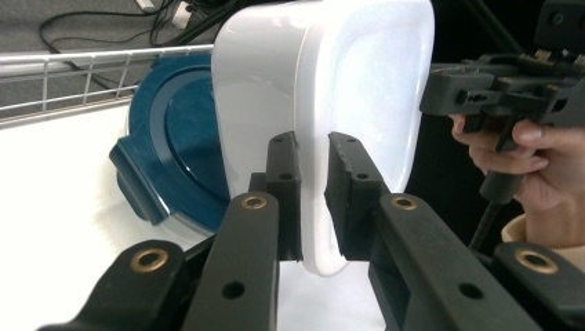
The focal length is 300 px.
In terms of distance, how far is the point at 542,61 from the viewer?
19.6cm

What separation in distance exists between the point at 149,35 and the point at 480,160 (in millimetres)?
1674

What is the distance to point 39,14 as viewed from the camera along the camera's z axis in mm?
1190

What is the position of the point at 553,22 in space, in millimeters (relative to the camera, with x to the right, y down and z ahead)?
(174, -94, 197)

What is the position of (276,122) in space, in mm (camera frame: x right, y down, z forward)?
(-6, -19, 134)

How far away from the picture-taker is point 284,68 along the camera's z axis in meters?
0.12

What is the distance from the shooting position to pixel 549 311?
1.90 inches

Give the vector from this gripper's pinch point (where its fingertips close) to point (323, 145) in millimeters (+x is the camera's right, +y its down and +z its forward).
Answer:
(2, -14, 6)

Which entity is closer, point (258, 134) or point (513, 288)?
point (513, 288)

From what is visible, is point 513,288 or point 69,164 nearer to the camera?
point 513,288

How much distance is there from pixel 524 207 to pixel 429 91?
0.15m

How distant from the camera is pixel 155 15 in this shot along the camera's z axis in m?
1.60

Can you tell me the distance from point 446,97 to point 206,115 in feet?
0.50

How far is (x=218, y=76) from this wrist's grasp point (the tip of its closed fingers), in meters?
0.08

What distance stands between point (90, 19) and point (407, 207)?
1.69 m

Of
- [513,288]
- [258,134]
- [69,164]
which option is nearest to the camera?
[513,288]

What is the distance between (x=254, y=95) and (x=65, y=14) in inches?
62.68

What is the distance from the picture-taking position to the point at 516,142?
0.18 m

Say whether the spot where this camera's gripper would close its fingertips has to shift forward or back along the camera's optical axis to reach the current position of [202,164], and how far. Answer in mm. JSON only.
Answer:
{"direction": "forward", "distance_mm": 71}

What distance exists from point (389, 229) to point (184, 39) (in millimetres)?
1687

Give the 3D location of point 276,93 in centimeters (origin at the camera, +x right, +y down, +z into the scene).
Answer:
(-0.6, -3.1, 12.7)

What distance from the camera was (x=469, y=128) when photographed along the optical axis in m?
0.21

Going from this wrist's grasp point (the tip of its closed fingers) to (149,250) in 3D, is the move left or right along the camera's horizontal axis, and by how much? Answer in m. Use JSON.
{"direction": "left", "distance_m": 0.039}

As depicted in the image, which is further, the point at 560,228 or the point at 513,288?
the point at 560,228

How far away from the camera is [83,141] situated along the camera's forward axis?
0.709ft

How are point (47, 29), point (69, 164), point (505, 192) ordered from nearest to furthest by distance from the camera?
1. point (69, 164)
2. point (505, 192)
3. point (47, 29)

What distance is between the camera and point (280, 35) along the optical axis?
4.77 inches
